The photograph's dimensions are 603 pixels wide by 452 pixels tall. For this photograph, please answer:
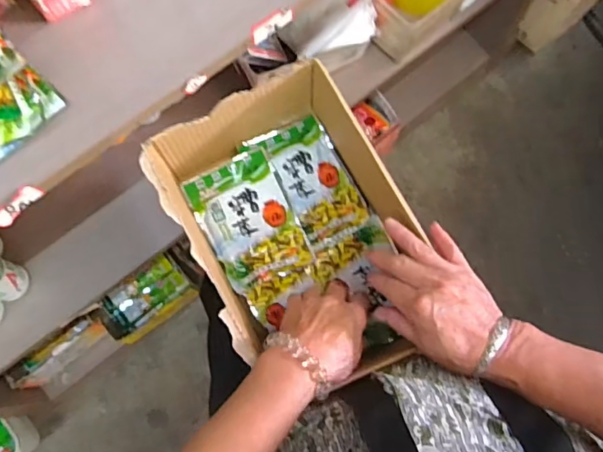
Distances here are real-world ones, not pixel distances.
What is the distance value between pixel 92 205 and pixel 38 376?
0.366m

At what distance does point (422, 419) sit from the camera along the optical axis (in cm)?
38.5

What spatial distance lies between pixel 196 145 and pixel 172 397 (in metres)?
0.698

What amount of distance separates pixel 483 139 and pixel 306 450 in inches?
40.16

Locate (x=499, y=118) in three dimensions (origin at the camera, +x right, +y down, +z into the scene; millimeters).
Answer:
(473, -255, 1266)

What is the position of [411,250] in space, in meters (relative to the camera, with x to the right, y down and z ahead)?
(0.102, 0.023, 0.489)

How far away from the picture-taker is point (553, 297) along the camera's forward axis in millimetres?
1113

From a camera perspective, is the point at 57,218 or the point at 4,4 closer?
the point at 4,4

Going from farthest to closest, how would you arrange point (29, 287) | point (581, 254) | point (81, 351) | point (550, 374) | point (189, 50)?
point (581, 254) > point (81, 351) > point (29, 287) > point (189, 50) > point (550, 374)

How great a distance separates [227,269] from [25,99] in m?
0.263

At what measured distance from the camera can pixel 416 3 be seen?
78.3 cm

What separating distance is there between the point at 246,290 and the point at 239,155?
0.160 metres

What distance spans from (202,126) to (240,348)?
0.769 feet

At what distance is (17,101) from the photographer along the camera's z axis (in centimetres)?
44.9

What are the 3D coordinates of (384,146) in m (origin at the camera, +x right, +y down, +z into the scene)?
(0.162, -0.154, 1.037)

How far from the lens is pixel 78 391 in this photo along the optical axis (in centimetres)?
108.5

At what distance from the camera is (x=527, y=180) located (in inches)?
47.51

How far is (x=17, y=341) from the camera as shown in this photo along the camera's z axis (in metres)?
0.755

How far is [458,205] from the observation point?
1.219 metres

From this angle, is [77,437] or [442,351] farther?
[77,437]

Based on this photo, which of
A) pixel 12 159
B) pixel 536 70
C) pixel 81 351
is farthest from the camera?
pixel 536 70

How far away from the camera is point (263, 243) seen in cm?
61.2

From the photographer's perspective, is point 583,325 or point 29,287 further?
point 583,325
